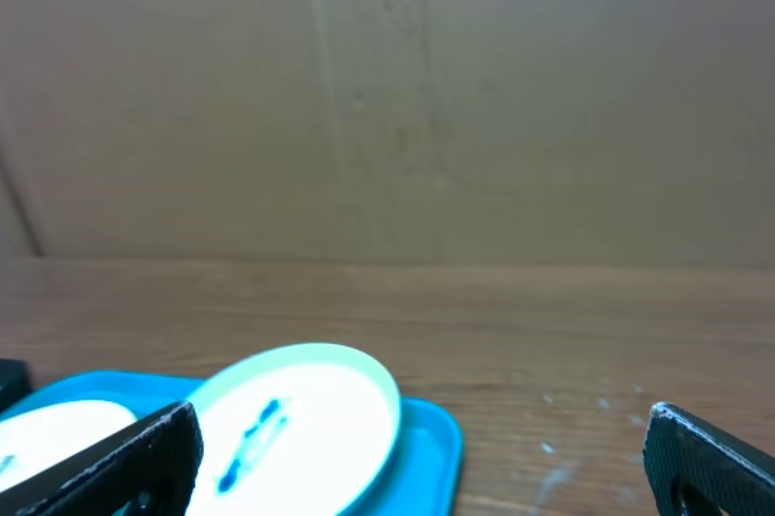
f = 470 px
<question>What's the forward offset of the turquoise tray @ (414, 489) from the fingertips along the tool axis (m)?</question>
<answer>0.144</answer>
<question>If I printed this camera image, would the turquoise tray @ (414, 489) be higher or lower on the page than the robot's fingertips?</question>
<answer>lower</answer>
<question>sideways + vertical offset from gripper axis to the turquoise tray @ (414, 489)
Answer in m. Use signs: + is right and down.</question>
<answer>(-0.005, 0.198)</answer>
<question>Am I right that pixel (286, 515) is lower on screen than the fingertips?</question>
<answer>yes</answer>
